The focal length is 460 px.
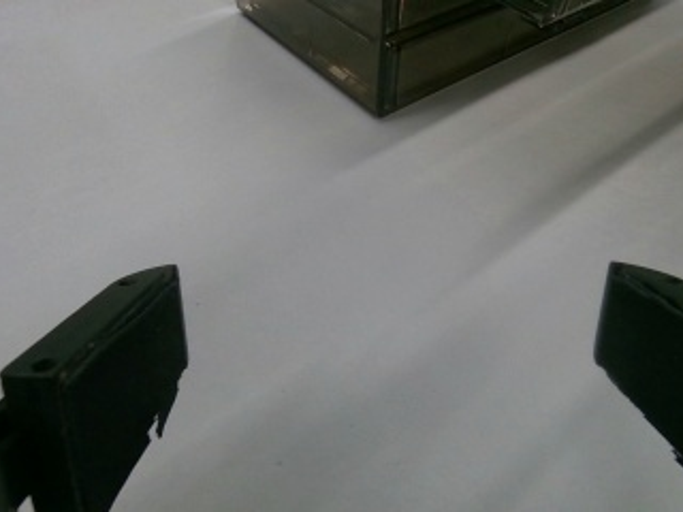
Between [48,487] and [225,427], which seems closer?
[48,487]

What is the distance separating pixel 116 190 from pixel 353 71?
0.374 ft

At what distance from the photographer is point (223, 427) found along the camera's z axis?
13.0cm

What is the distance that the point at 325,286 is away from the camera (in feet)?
0.519

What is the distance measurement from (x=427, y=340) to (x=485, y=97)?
137 millimetres

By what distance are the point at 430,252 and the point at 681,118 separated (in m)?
0.148

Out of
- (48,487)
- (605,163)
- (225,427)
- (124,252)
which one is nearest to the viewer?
(48,487)

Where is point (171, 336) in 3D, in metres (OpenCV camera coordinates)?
(-0.030, 0.014, 0.082)

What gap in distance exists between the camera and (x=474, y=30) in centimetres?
21.2

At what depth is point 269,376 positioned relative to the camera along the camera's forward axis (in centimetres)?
13.9

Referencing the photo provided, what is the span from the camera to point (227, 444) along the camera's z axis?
12.7 centimetres

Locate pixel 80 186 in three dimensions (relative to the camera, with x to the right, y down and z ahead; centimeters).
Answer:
(-10.7, -2.8, 18.9)

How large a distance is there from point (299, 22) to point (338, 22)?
0.033 meters

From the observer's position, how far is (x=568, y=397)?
0.134 meters

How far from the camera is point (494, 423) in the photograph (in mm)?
129

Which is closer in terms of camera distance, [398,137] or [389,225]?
[389,225]

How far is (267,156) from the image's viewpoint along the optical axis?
19.9 cm

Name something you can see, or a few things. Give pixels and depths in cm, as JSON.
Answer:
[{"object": "box", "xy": [391, 65], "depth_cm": 19.2}]
